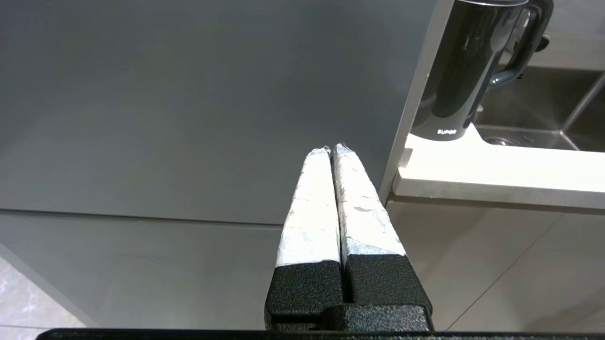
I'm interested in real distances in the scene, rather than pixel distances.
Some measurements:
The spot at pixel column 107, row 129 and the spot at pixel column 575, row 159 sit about 0.754 metres from each other.
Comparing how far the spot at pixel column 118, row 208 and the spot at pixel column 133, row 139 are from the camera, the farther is the spot at pixel column 118, row 208.
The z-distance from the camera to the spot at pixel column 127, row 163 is 0.435 metres.
